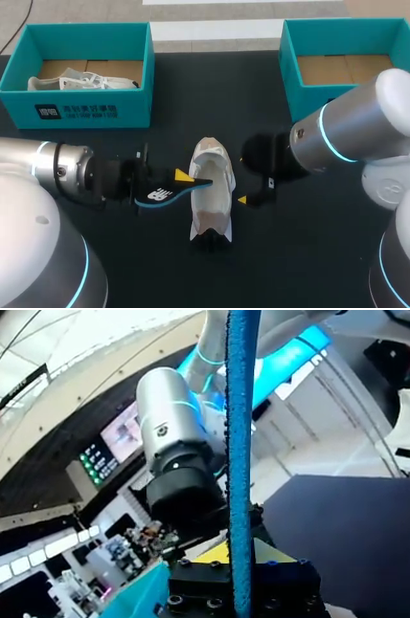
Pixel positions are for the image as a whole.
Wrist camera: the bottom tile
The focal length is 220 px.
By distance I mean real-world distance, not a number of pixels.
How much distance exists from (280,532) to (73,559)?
7.64 m

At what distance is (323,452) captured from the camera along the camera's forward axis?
3650 mm

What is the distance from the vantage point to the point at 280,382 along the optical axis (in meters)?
1.36

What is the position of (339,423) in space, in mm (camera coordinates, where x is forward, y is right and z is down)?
(3566, 2508, -757)

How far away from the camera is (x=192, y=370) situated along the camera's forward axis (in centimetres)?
53.2

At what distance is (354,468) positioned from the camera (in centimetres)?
219.7

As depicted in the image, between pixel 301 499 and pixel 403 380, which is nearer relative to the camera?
pixel 301 499

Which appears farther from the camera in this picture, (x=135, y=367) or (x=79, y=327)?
(x=135, y=367)

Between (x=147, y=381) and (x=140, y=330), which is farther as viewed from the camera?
(x=140, y=330)

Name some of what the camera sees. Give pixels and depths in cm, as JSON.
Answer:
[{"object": "insole", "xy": [242, 440], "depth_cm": 6.1}]

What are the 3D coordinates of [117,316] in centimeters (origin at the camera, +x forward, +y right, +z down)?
(471.2, -257.7, -386.0)

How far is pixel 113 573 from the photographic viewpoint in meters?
6.10

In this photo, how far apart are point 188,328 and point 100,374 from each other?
2950 millimetres

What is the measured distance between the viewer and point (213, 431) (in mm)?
391

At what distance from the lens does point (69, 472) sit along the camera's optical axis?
24.343 ft

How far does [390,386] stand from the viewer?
4.091ft

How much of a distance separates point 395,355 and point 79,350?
281.58 inches

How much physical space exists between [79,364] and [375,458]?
7748mm
